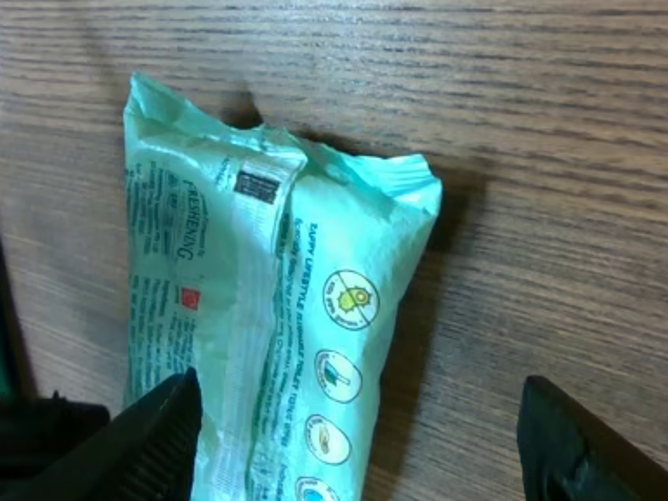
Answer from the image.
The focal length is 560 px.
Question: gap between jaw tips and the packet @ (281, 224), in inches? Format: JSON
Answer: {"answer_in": 1.6}

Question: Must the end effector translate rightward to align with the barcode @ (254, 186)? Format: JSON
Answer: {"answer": false}

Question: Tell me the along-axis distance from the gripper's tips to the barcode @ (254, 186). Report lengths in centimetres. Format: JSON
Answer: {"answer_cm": 3.6}

